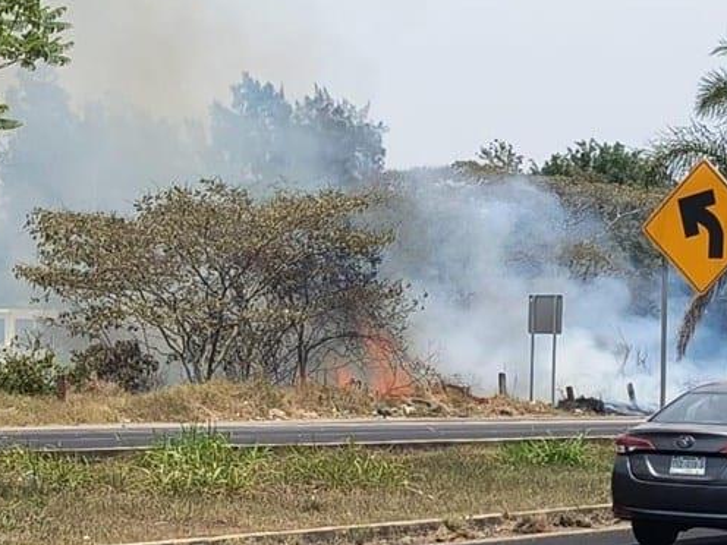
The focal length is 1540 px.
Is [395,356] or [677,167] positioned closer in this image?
[677,167]

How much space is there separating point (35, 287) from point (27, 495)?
2504 cm

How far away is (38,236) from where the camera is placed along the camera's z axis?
35765 mm

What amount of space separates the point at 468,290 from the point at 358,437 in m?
19.4

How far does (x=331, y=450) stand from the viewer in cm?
1756

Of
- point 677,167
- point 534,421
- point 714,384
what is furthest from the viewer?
point 534,421

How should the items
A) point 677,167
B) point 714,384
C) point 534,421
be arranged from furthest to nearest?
point 534,421
point 677,167
point 714,384

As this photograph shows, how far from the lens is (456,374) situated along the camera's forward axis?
137ft

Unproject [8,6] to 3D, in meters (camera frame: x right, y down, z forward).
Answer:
(-2.82, -2.11, 12.27)

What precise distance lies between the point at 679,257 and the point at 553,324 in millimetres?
17401

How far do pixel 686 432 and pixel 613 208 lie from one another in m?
34.9

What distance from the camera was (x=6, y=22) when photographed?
40.6ft

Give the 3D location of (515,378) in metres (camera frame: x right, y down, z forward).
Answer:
(4.20, 2.94, 42.55)

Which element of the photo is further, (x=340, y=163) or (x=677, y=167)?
(x=340, y=163)

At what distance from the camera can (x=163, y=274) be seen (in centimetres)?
3560

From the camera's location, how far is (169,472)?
14422 millimetres

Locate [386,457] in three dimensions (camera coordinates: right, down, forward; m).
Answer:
(0.25, 2.07, 17.18)

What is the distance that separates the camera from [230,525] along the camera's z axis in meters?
12.5

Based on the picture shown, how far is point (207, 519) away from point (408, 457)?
18.5 feet

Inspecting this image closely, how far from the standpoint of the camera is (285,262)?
36.8 m

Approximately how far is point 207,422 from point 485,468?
13.4 meters

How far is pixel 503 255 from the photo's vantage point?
4383cm

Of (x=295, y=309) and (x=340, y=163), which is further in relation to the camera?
(x=340, y=163)
